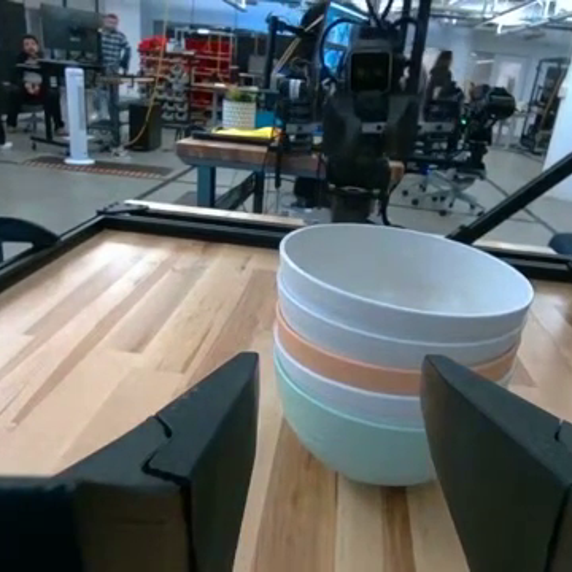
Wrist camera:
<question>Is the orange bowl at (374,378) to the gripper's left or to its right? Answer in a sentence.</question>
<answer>For alignment with the orange bowl at (374,378), the direction of travel is right.</answer>
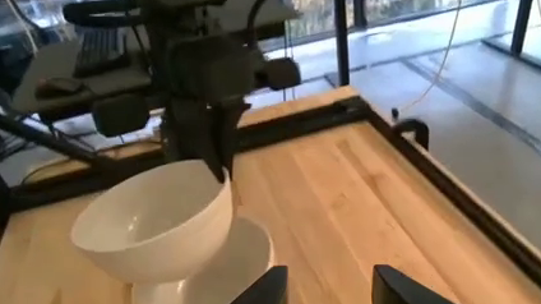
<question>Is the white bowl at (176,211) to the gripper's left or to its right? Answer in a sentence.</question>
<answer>For alignment with the white bowl at (176,211), the direction of travel is left.</answer>
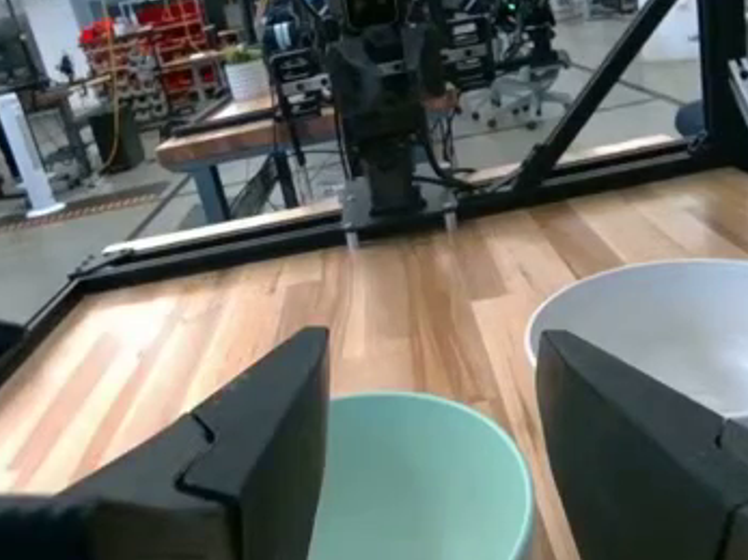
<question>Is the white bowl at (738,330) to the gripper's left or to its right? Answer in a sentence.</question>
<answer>For alignment with the white bowl at (738,330), the direction of travel is right.</answer>
